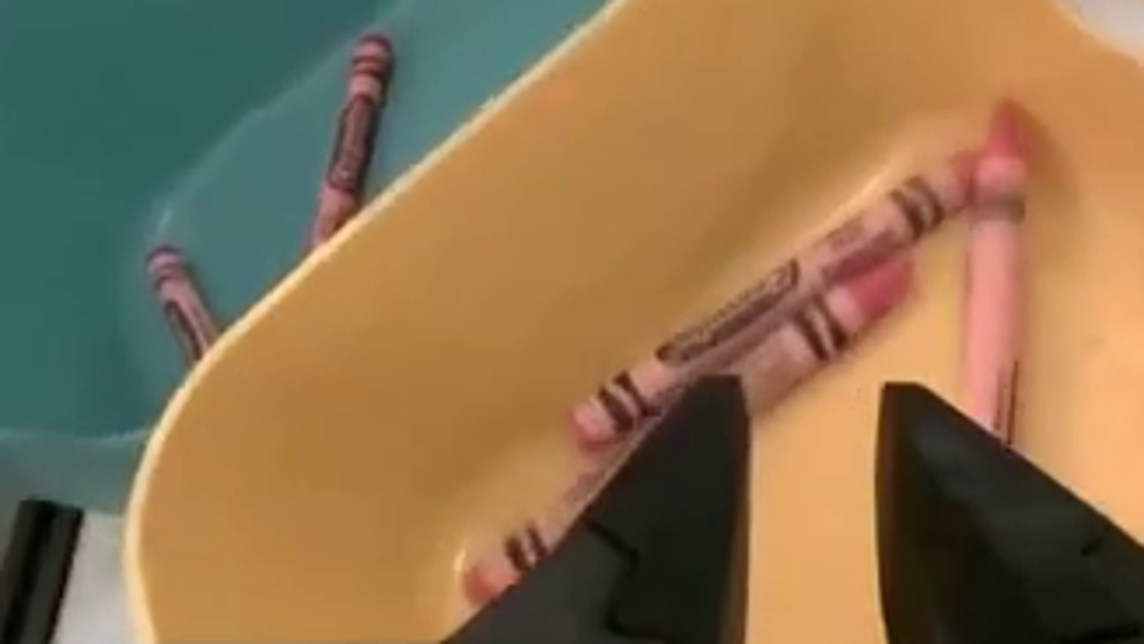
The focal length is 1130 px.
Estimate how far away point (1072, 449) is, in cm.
16.5
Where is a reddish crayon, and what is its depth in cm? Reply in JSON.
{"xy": [1005, 166], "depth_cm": 18.5}
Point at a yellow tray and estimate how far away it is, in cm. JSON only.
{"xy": [809, 57], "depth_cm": 19.1}
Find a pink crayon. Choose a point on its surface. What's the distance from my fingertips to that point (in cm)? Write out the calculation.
Where the fingertips would meet: at (809, 428), depth ≈ 10.9 cm
Pink crayon: at (879, 232), depth ≈ 19.1 cm
Forward = object depth - fingertip depth = 19.1 - 10.9 = 8.2 cm
Right of the fingertips ≈ 2.0 cm
Down from the fingertips ≈ -1.9 cm
Distance = √(forward² + right² + down²) = √(8.2² + 2.0² + (-1.9)²) = 8.7 cm
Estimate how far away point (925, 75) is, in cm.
19.5
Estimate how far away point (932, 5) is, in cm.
18.6
